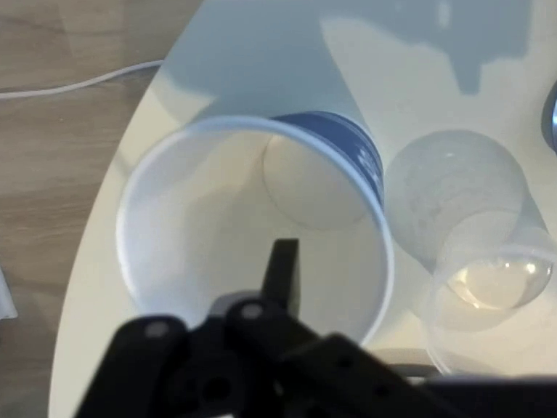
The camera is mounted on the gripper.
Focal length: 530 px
(1) When you look at this picture and think about how far things are from the camera, which would you say is nearer, pixel (242, 224) or pixel (223, 341)?
Solution: pixel (223, 341)
(2) Pixel (93, 294) from pixel (223, 341), distance? Answer in m.
Solution: 0.253
(3) Compared with pixel (93, 294), is pixel (104, 86) closer to the camera?
Solution: nope
(4) What's the depth of pixel (401, 173) in this frame? Answer in m.
Solution: 0.263
(5) Camera distance of pixel (11, 228)? Answer in m.
Solution: 1.414
(6) Camera-to-pixel (556, 245) range? Answer in m.
Solution: 0.252
